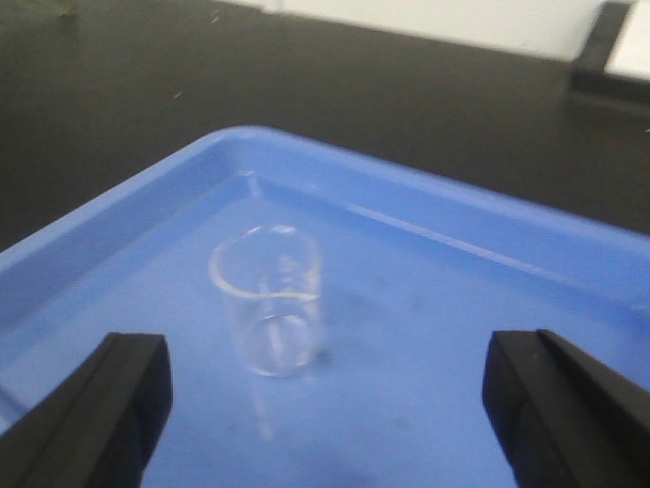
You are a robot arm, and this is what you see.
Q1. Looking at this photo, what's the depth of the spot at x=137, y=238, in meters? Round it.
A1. 0.34

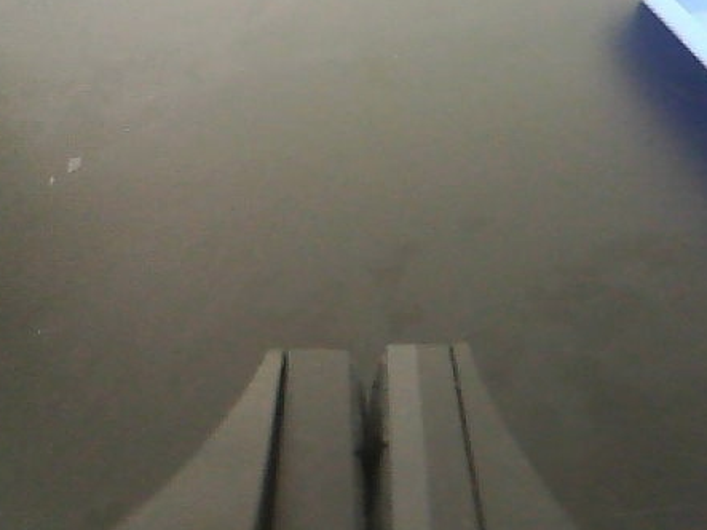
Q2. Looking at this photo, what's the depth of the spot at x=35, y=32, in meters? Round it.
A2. 0.58

